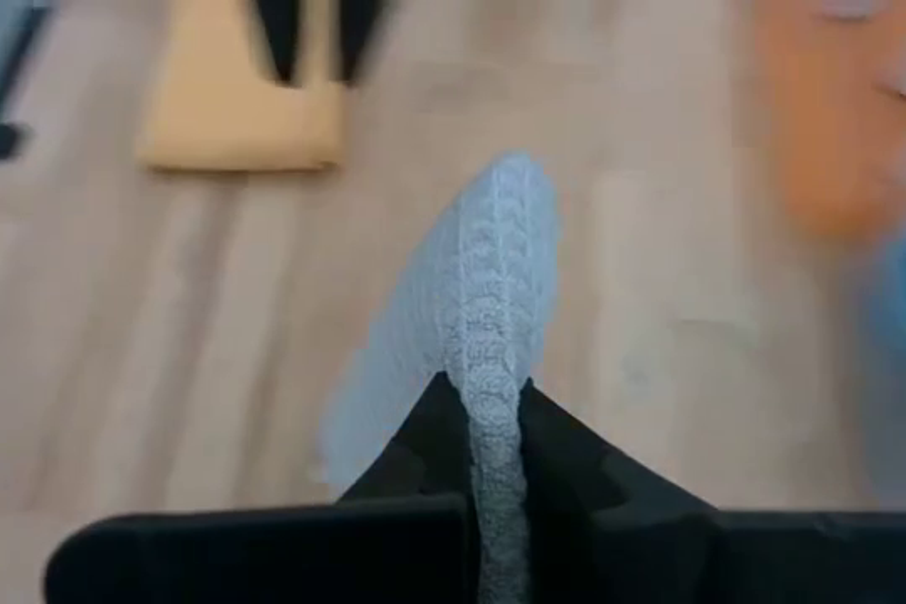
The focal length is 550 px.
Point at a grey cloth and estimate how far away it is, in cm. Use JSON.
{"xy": [460, 324], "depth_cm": 10.0}
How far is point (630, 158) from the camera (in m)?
0.367
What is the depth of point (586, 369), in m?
0.319
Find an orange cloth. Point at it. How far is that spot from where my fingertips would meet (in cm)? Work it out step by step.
Where the fingertips would meet: at (492, 399), depth ≈ 10.9 cm
Orange cloth: at (232, 119), depth ≈ 34.7 cm
Forward = object depth − fingertip depth = 34.7 − 10.9 = 23.8 cm
Right of the fingertips ≈ -14.3 cm
Down from the fingertips ≈ -13.8 cm
Straight-line distance = √(forward² + right² + down²) = √(23.8² + (-14.3)² + (-13.8)²) = 31.0 cm
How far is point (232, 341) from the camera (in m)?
0.325
